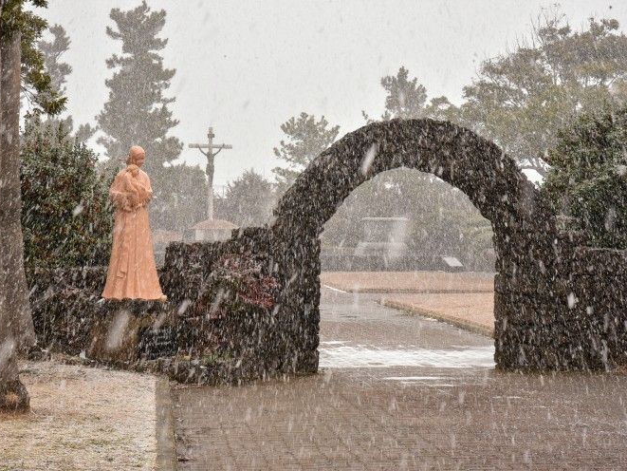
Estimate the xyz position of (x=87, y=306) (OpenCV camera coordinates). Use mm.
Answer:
(-3614, 1132, 14967)

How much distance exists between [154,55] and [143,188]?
5636cm

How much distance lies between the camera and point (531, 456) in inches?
299

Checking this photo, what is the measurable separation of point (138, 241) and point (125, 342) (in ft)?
4.63

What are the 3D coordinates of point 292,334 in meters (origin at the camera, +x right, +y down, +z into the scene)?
(-0.29, 1.38, 12.98)

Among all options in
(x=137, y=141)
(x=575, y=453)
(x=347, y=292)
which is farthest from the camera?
(x=137, y=141)

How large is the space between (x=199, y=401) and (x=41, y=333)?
217 inches

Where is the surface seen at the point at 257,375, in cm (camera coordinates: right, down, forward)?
(-76, 190, 1263)

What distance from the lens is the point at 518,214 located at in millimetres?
13693

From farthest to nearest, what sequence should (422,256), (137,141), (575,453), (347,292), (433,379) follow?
(137,141)
(422,256)
(347,292)
(433,379)
(575,453)

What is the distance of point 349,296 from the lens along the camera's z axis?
31.4 metres

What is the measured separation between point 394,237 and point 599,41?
58.3ft

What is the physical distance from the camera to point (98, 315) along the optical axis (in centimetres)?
1318

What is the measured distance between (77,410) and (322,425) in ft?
8.13

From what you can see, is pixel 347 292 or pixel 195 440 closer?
pixel 195 440

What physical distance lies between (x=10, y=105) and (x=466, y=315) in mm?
12855

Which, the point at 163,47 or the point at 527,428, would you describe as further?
the point at 163,47

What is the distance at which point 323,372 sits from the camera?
13.2m

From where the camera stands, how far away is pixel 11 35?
41.8ft

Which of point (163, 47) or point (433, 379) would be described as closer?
point (433, 379)

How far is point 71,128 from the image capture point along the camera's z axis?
68698 mm

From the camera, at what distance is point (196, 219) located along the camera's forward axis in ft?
250

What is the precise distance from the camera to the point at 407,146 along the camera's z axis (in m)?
13.4
